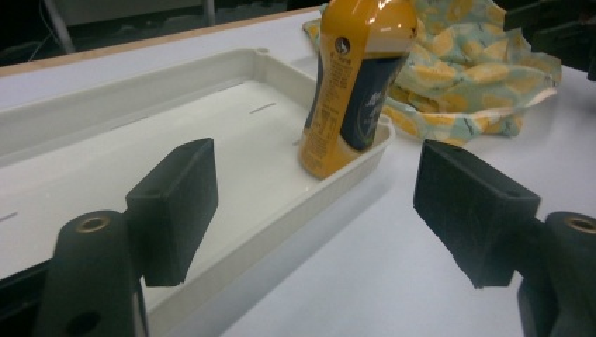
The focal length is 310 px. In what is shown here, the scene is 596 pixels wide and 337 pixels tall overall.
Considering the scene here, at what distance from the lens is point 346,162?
241 mm

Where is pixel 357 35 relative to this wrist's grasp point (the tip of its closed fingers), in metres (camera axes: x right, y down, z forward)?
(0.031, -0.074, 0.073)

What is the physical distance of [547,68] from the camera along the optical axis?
0.36 metres

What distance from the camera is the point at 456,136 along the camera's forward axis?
0.30 m

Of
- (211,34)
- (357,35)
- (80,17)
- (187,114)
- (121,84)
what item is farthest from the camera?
(80,17)

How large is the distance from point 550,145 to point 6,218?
504 mm

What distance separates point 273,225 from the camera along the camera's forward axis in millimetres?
185

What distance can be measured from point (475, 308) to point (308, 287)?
10.8 cm

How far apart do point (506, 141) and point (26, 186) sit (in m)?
0.45

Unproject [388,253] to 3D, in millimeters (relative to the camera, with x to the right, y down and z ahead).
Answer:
(64, 60, 216)

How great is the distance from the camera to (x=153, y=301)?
5.78 inches

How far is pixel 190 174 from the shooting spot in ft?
0.28

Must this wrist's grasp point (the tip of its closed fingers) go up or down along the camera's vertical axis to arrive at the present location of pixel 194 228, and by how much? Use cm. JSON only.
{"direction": "down", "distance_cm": 2.2}

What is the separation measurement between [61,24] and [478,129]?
1702mm

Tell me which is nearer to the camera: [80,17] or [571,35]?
[571,35]

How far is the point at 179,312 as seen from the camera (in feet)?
0.53

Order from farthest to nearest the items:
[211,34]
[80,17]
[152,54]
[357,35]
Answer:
[80,17] → [211,34] → [152,54] → [357,35]

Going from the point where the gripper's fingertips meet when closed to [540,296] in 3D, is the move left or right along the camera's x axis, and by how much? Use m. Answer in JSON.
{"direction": "right", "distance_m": 0.047}

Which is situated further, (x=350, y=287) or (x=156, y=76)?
(x=156, y=76)

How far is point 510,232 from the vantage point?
0.07m

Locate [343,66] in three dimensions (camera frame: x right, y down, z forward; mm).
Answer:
(29, -66, 196)

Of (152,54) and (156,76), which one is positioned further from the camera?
(152,54)

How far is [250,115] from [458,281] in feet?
0.76

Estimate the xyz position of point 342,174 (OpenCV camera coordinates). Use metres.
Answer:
(0.032, 0.004, 0.219)

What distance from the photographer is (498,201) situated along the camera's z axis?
0.236ft

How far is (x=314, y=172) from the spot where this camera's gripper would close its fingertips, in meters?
0.15

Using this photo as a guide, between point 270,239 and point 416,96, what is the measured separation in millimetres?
253
